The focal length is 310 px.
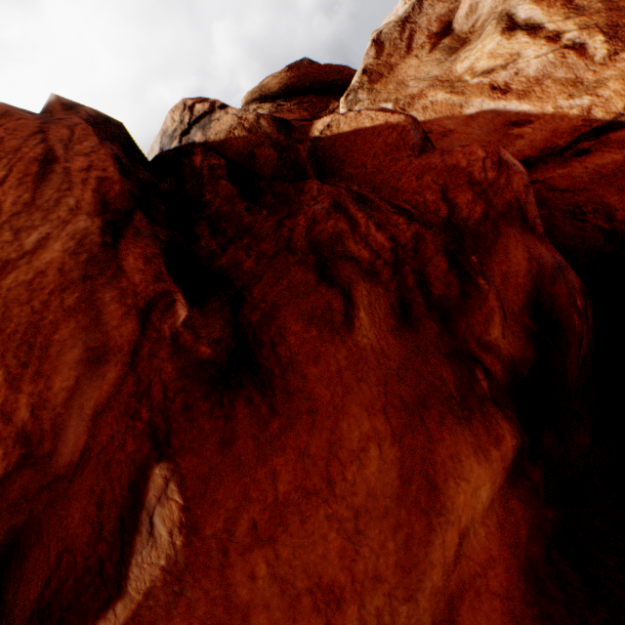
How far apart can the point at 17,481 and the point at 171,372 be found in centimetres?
139

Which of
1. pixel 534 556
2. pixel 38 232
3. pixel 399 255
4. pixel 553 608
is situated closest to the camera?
pixel 553 608

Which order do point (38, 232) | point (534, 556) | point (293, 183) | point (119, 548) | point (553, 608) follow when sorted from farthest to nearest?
point (293, 183)
point (38, 232)
point (534, 556)
point (553, 608)
point (119, 548)

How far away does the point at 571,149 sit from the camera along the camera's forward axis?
654cm

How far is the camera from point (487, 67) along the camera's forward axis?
7.56 m

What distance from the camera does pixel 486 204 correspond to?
14.0ft

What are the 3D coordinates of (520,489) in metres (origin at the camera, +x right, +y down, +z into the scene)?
(1.82, 1.55, 2.73)

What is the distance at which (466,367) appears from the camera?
122 inches

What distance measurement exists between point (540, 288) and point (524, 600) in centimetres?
324

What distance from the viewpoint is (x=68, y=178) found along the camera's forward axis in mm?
3070

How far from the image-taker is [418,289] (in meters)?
3.37

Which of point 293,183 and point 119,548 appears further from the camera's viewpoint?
point 293,183

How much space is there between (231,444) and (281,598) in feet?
2.74

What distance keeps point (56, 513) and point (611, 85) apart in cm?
1096

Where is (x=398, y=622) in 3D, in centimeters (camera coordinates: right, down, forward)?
(51, 183, 185)

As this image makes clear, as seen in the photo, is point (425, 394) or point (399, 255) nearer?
point (425, 394)

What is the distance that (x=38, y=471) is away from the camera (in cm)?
234

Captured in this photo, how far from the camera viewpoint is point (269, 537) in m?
1.74

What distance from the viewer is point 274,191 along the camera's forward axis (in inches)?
206

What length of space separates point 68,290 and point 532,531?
429cm

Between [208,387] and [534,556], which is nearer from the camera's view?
[208,387]

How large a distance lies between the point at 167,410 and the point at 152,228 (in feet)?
7.71

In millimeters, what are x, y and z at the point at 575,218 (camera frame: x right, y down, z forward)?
(5188, -1858, 6160)
